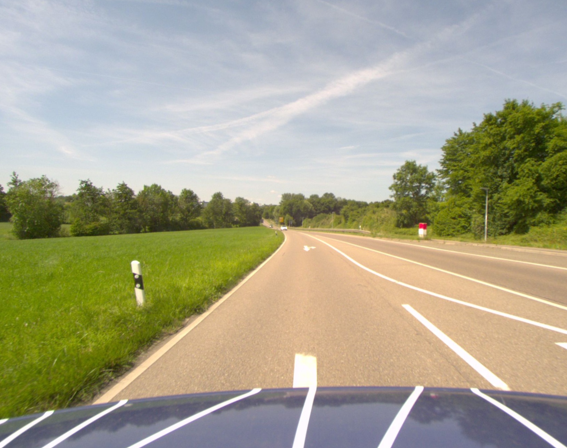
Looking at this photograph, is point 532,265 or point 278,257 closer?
point 532,265

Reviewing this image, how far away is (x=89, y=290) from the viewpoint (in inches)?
327

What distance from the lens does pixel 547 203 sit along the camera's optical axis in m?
19.2

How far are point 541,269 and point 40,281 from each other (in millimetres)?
15133

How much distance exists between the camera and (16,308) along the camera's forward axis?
6658 millimetres

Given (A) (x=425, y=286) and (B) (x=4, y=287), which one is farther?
(B) (x=4, y=287)

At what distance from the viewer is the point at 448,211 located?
29294mm

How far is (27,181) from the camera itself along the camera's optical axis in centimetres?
7177

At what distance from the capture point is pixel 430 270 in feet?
33.4

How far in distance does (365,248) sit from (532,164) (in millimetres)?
13491

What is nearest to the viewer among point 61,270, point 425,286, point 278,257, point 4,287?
point 425,286

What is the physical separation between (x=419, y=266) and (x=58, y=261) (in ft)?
51.4

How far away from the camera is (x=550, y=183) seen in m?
19.9

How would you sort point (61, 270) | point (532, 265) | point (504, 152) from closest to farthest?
point (532, 265) < point (61, 270) < point (504, 152)

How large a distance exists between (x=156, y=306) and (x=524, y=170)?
82.0 feet

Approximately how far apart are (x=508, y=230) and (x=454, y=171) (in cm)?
937

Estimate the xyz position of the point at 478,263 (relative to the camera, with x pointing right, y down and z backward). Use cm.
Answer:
(780, 157, -1172)

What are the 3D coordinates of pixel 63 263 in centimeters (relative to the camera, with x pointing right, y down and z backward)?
(-937, 174, -1468)

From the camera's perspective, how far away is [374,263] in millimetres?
12758

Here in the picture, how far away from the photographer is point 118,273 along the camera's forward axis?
1152 centimetres

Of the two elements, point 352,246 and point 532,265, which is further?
point 352,246

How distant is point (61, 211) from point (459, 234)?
7769 cm

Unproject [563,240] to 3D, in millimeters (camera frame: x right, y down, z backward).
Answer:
(16343, 968, -16703)
